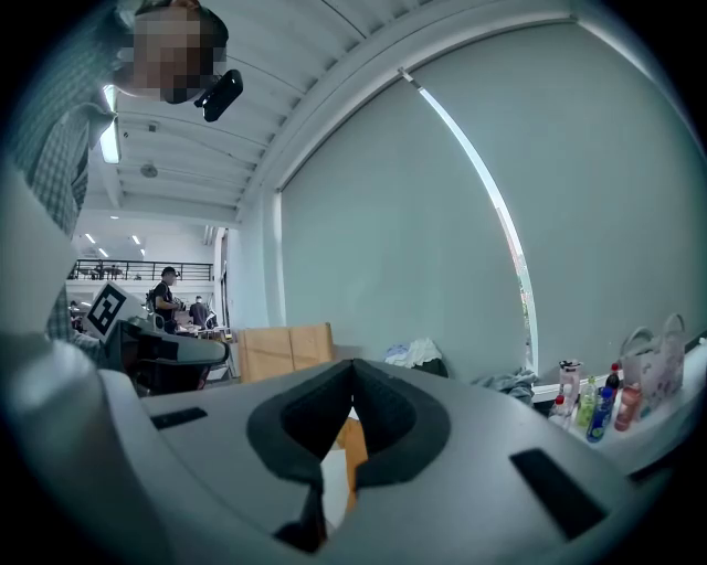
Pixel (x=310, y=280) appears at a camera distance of 52 in.
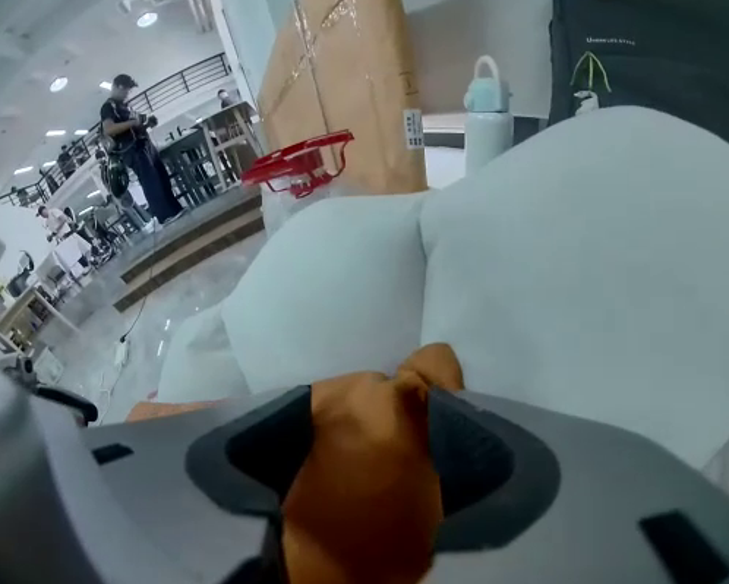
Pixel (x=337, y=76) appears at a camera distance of 15 in.
